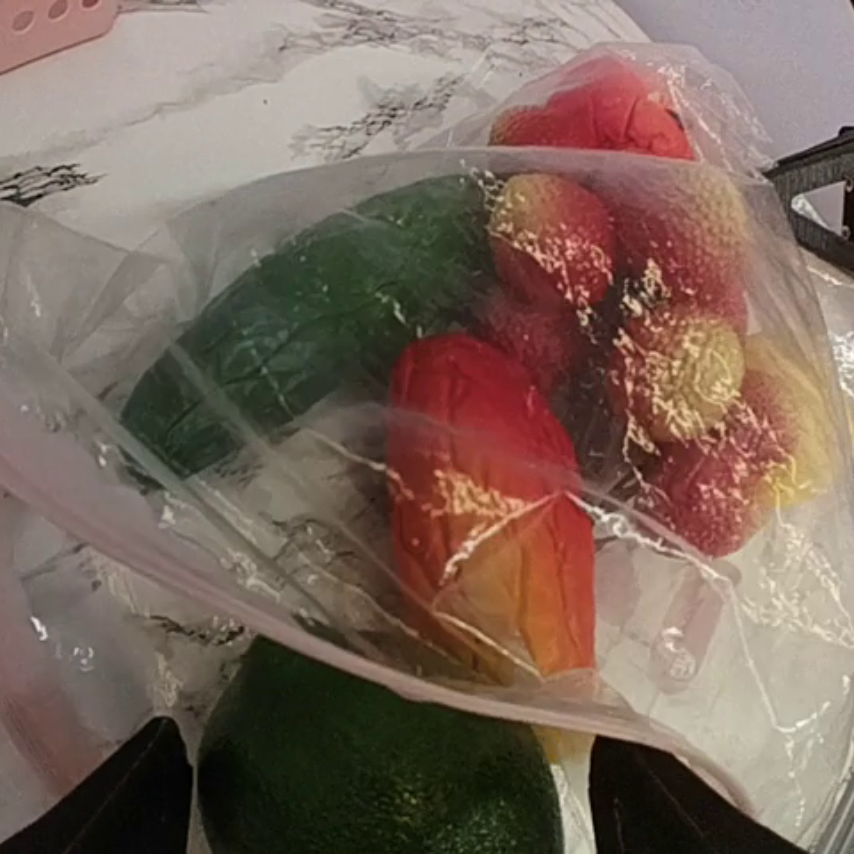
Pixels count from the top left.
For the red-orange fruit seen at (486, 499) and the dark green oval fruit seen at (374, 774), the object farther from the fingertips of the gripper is the red-orange fruit.
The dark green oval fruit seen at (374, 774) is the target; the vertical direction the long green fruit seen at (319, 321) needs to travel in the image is down.
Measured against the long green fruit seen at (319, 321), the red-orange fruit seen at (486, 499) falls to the right in the image.
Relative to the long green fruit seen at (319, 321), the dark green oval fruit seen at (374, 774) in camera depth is closer.
